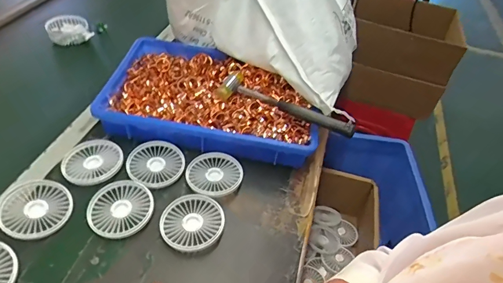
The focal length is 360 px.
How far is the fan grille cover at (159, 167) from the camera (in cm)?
58.1
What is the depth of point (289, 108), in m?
0.604
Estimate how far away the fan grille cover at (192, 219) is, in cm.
51.5
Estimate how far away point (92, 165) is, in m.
0.557
